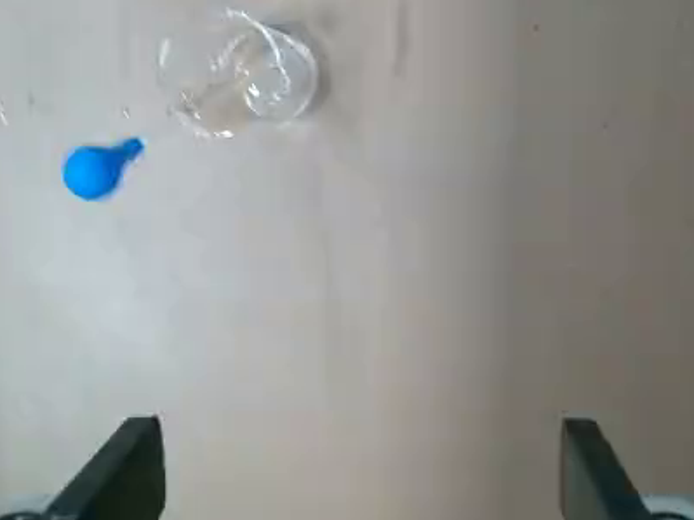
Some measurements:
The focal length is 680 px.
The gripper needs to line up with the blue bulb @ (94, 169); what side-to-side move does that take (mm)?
Left 179 mm
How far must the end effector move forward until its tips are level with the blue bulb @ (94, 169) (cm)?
25.4 cm
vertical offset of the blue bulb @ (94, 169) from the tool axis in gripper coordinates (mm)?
Up 38 mm
